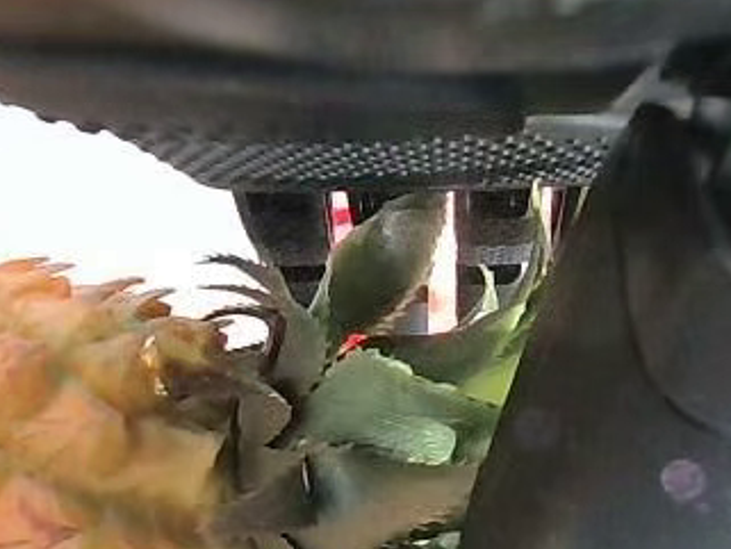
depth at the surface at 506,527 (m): 0.07
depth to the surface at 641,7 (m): 0.05
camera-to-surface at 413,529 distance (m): 0.08
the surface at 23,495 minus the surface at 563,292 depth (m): 0.03
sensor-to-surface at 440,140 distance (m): 0.07
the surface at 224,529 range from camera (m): 0.09
